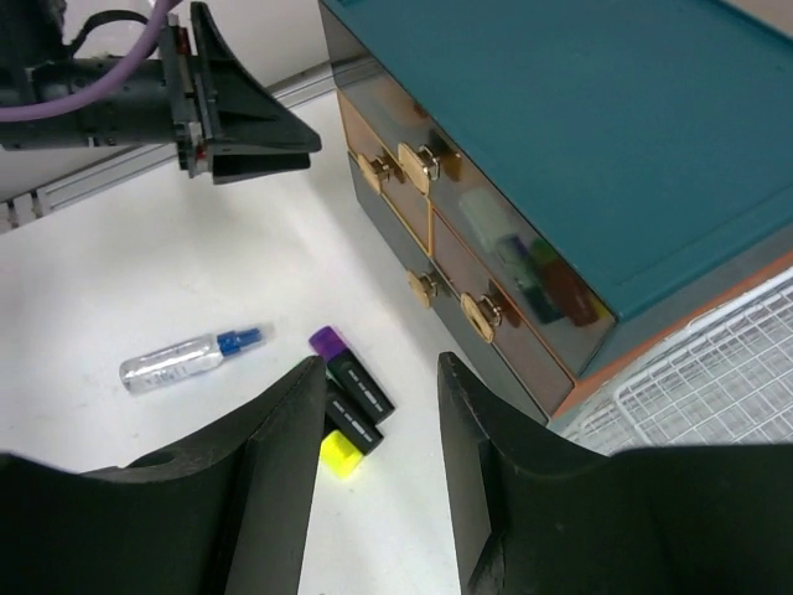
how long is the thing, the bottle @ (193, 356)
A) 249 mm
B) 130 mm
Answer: B) 130 mm
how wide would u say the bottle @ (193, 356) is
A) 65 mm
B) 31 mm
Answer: B) 31 mm
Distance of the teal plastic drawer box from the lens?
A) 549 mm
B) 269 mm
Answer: B) 269 mm
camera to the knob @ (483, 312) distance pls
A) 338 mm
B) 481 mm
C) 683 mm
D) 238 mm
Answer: A) 338 mm
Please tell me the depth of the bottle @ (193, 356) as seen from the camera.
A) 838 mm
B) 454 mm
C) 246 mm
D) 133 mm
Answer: B) 454 mm
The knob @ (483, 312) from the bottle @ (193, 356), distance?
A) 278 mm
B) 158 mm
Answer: A) 278 mm
